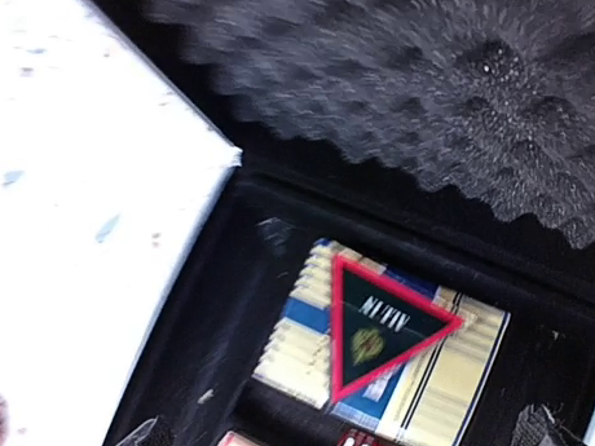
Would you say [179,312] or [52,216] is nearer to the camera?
[179,312]

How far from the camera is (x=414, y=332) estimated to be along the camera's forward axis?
0.17 metres

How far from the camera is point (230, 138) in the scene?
20.2 centimetres

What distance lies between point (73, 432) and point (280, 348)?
5.76 inches

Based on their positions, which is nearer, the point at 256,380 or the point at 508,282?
the point at 508,282

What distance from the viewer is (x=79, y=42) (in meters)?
0.32

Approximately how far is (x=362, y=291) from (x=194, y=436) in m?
0.10

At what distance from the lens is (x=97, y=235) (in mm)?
254

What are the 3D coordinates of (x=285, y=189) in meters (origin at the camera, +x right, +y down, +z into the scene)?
(-0.006, -0.015, 0.203)

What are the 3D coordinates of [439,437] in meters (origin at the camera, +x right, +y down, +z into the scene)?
(0.056, 0.088, 0.159)

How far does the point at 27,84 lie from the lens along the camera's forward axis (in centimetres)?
32.1

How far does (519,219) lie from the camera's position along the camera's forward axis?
0.16 metres

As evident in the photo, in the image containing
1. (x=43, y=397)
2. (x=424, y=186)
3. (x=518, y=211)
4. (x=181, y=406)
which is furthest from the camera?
(x=43, y=397)

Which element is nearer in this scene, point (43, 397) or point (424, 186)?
point (424, 186)

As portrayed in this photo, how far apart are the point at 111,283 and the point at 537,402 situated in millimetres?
229

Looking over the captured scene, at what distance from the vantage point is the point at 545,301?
159 millimetres

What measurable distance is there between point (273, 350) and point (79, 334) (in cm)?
13.0

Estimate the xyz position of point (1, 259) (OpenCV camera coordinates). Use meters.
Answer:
(-0.210, 0.025, 0.265)

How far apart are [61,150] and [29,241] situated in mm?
68

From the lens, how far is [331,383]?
17.4 cm

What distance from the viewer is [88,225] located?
0.847 ft

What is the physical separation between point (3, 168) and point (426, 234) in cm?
31.1

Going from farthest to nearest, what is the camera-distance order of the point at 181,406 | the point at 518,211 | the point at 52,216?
the point at 52,216 > the point at 181,406 > the point at 518,211
